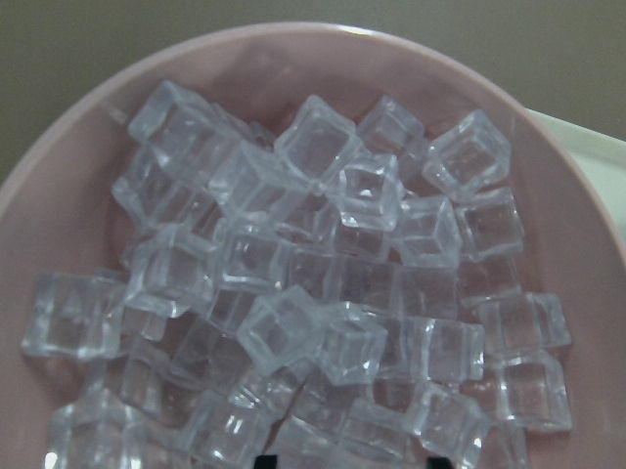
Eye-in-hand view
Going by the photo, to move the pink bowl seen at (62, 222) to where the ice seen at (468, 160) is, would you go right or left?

Right.

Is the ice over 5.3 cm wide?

No.

